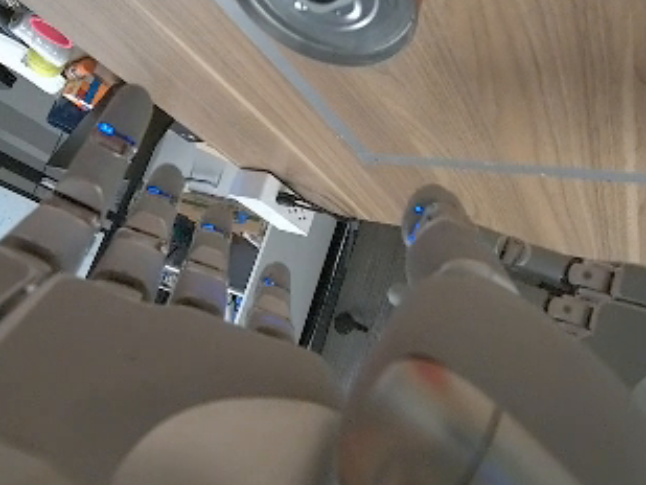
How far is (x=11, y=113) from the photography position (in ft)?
6.027

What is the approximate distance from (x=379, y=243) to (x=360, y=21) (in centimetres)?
195.0

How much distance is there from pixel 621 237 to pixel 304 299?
1.623 meters

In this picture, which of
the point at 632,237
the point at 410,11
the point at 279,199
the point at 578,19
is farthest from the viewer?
the point at 279,199

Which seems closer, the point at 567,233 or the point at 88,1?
the point at 88,1

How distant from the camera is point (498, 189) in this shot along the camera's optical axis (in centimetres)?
49.0

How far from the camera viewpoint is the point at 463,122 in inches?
15.38

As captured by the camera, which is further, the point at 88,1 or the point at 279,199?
the point at 279,199

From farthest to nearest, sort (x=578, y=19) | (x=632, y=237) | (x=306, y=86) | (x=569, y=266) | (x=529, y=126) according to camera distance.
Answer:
(x=632, y=237)
(x=306, y=86)
(x=529, y=126)
(x=569, y=266)
(x=578, y=19)

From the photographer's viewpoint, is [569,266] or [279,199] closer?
[569,266]

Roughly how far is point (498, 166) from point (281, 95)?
0.709ft

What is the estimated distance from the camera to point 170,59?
0.454 m

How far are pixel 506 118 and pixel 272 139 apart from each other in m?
0.286

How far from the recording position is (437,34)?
0.988 ft

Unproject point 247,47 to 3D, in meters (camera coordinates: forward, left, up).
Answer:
(0.387, 0.067, 0.158)

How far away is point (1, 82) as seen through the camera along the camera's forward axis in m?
1.144

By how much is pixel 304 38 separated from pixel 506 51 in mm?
180

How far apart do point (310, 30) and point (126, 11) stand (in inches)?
12.11

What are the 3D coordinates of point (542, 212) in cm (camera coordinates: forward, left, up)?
(51.0, -22.8, 3.2)

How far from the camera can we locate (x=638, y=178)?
390 mm

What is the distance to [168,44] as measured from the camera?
16.77 inches

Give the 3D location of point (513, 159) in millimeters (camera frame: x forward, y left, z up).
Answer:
(425, -167, 69)

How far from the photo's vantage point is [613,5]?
9.57 inches
